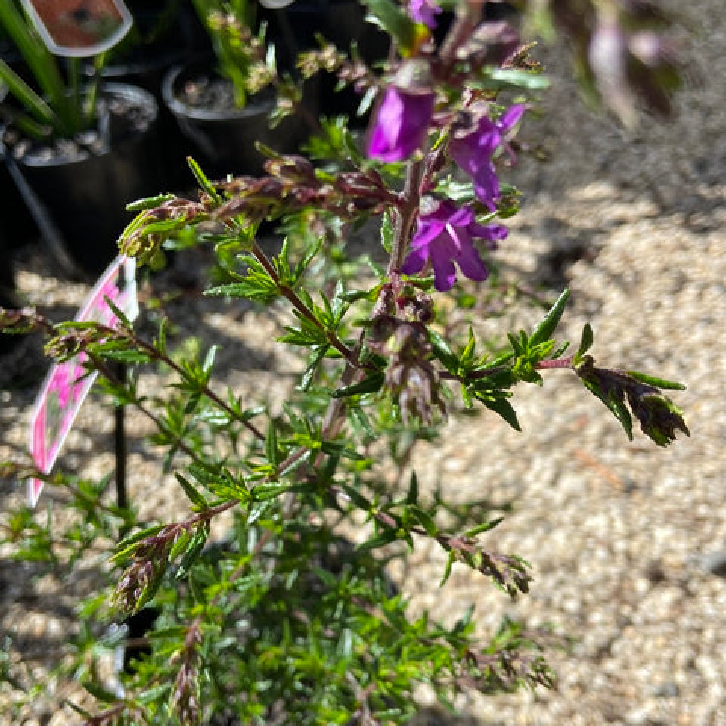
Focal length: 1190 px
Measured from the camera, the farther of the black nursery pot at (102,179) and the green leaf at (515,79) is the black nursery pot.
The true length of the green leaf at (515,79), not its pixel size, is 1.8cm.
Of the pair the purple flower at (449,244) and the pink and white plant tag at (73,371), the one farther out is the pink and white plant tag.
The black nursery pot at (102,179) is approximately 12.5cm in width.
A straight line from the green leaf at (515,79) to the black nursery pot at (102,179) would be 57.4cm long.
